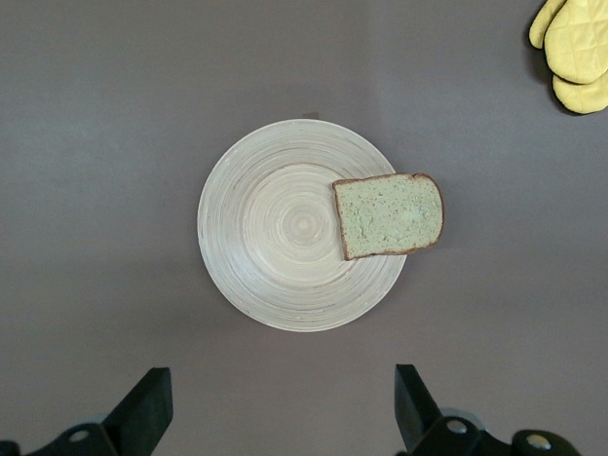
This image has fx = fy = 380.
### Find the distance between point 557,113 and the camera. Roughly is fine.
Approx. 544 mm

### What's the distance between point 557,113 and the pale wooden plate at 277,235? Roughly is fine.
Approx. 449 mm

### How much distance lies between point 602,83 and point 166,445, point to point? Roughly is fine.
Approx. 857 mm

### depth from camera for the pale wooden plate at 277,235
Roughly is fine.
Approx. 568 mm

### What's the straight distance from point 276,161 over to point 522,115? Roughly is fine.
Approx. 367 mm

### Point 276,161: less than 1000 mm from camera? (yes/no)
Yes

### How much distance lies between point 233,287 and point 180,147, point to point? Roughly is fine.
Approx. 224 mm

### Tell me the distance from the camera to point 602,83. Roughly is fine.
Approx. 519 mm

